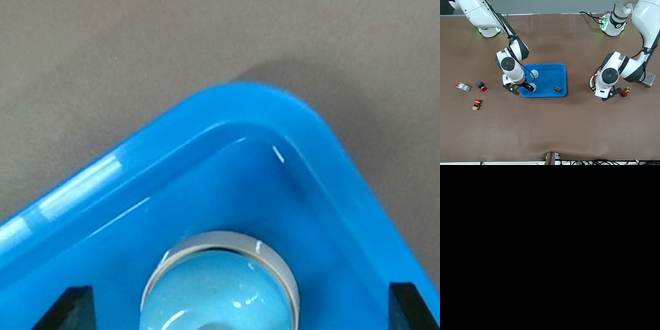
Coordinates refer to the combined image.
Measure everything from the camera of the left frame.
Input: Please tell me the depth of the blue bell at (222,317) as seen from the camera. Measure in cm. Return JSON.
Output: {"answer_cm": 18.1}
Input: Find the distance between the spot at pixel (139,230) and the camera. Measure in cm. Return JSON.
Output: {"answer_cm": 21.8}
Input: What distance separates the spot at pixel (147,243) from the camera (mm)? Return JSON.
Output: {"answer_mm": 219}
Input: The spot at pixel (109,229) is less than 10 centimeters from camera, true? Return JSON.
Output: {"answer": false}
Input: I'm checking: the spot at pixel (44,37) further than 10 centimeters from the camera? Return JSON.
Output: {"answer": true}
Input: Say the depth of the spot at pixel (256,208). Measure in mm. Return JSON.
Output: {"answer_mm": 208}
